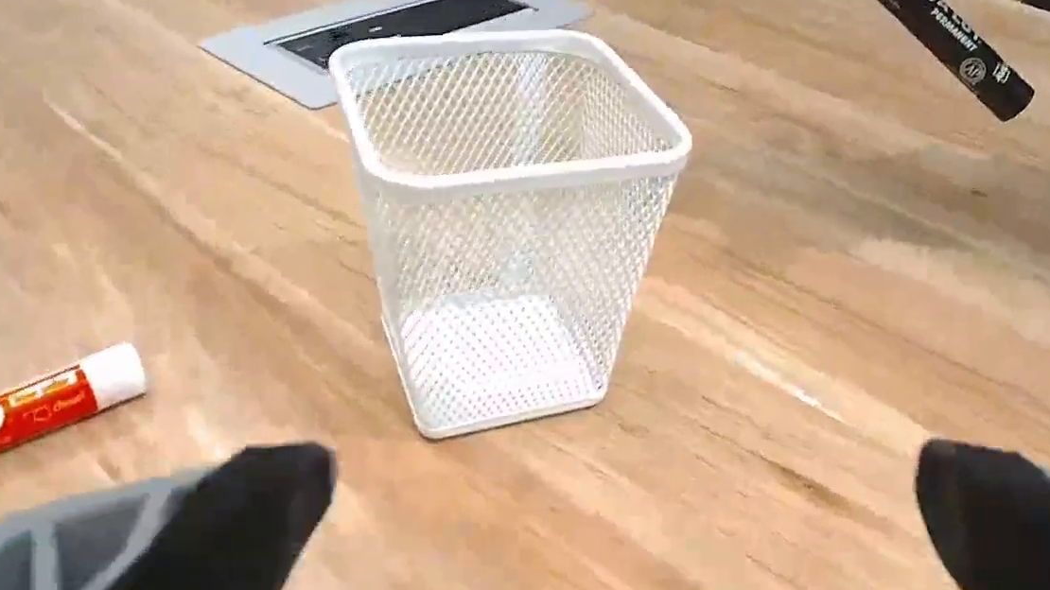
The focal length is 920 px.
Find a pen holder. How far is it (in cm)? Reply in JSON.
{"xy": [568, 196], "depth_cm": 25.9}
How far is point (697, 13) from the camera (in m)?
0.697
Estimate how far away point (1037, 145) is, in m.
0.573
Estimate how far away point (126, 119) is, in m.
0.460
